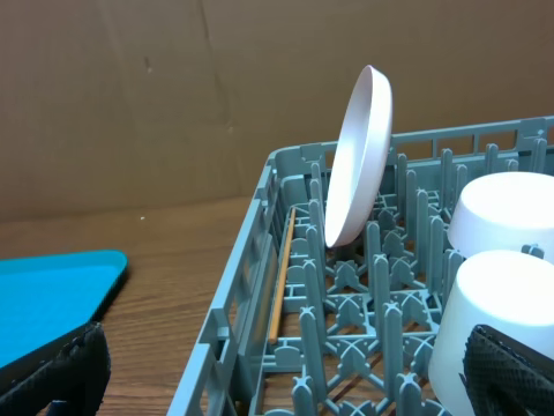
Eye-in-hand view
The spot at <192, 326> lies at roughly 14.8 inches from the camera.
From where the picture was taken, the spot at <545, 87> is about 20.7 inches away.
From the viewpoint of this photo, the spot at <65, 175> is 26.1 inches away.
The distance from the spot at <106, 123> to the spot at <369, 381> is 21.7 inches.
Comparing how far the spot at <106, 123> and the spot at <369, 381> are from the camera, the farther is the spot at <106, 123>.
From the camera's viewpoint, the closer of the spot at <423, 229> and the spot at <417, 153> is the spot at <423, 229>.
